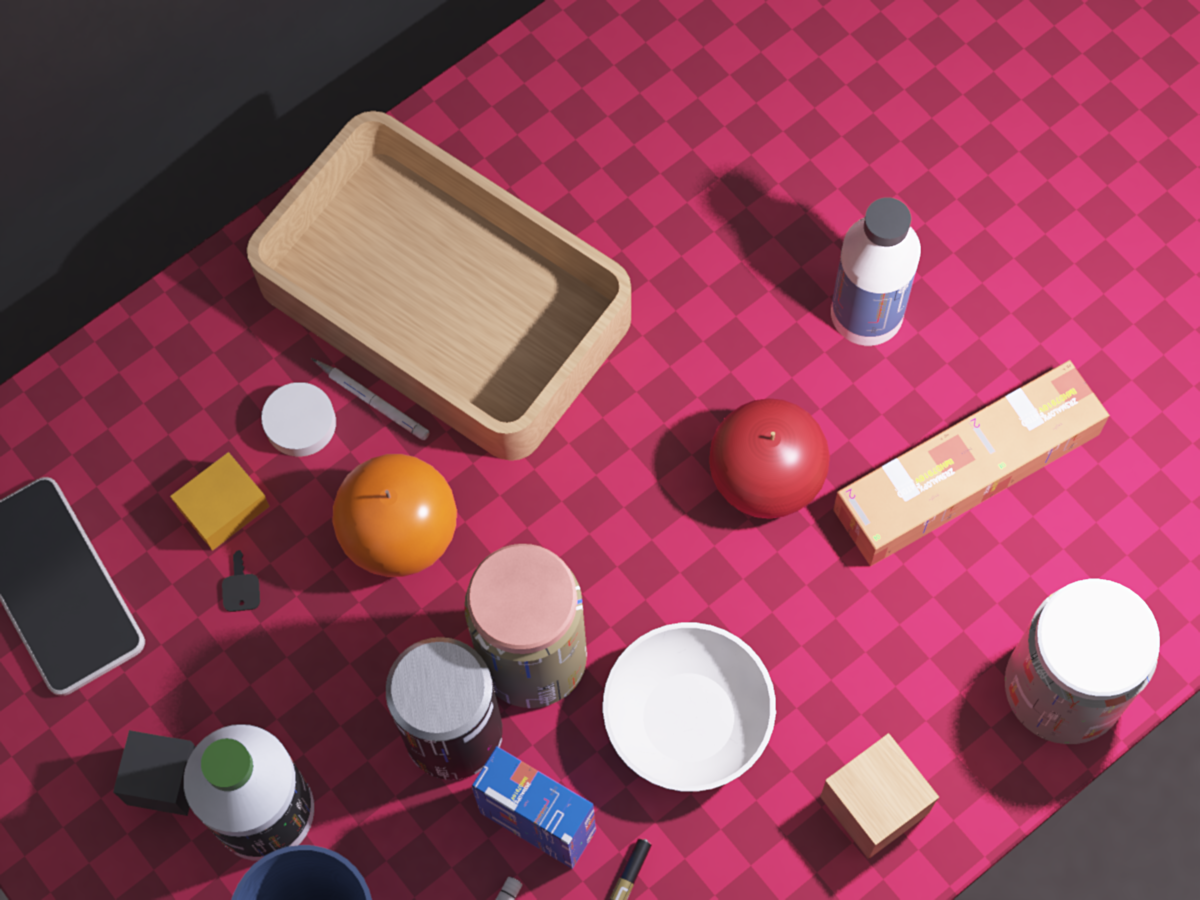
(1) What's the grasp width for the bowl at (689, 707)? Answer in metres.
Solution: about 0.11 m
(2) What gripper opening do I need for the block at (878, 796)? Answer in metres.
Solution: about 0.06 m
